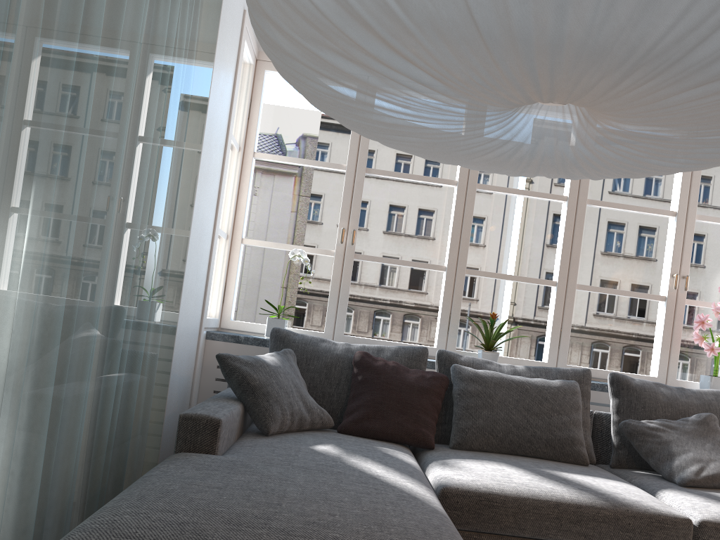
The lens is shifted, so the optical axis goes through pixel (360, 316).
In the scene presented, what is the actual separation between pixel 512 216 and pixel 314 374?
55.6m

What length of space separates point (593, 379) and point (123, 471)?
2774 mm

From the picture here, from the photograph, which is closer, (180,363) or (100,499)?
(100,499)

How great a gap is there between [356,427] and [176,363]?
2.89 ft

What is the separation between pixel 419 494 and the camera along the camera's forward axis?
1.99 meters

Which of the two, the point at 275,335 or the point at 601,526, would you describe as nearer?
the point at 601,526

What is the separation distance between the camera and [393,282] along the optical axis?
59.3m

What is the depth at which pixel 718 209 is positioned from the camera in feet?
155

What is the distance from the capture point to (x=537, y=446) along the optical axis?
2.89 m

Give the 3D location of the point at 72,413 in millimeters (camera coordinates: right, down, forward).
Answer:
(-826, 277, 1789)

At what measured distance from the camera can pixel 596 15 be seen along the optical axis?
0.99 meters

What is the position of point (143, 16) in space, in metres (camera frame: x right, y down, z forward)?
(-0.67, -0.93, 1.92)

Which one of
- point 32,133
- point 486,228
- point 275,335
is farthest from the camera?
point 486,228

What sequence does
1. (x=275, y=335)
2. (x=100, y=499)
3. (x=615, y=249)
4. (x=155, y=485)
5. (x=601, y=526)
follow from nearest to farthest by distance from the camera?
(x=155, y=485), (x=100, y=499), (x=601, y=526), (x=275, y=335), (x=615, y=249)

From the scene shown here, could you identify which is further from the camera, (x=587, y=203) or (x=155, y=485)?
(x=587, y=203)

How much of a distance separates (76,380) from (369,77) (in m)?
1.18

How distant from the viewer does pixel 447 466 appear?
2525 mm

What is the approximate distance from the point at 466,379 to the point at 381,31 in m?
2.11

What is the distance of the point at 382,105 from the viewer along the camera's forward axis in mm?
1456

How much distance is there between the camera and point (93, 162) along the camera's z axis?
1700 millimetres

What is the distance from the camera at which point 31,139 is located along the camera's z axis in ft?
4.50

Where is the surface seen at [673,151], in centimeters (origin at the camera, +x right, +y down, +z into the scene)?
(74, -39, 147)

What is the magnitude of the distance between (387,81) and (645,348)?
172 feet
